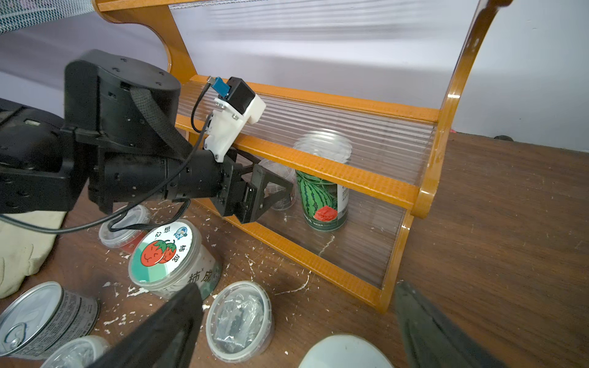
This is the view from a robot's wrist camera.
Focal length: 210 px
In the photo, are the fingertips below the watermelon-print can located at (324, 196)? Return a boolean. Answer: True.
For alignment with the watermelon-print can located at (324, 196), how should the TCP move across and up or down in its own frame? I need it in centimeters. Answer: You'd move 3.3 centimeters to the right and 4.6 centimeters down.
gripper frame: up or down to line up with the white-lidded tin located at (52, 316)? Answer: To aim directly at the white-lidded tin located at (52, 316), the end effector must shift, in its own frame, down.
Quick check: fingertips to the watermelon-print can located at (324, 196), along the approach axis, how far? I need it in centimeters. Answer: 16.1 centimeters from the fingertips.
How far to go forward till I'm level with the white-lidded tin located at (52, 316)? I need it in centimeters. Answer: 8.8 centimeters or so.
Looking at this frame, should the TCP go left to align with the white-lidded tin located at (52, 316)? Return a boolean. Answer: true
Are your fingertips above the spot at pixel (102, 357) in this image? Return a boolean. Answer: True.
